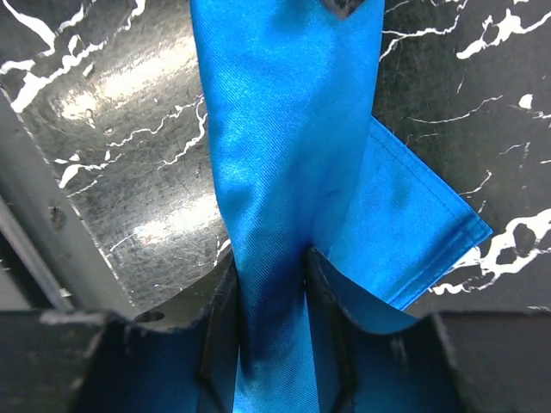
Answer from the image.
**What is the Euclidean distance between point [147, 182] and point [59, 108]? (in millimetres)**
About 46 mm.

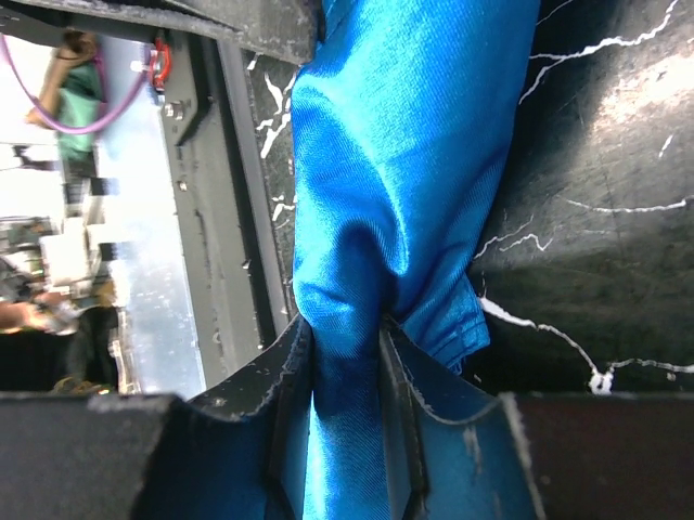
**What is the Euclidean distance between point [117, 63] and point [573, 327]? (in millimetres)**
About 570 mm.

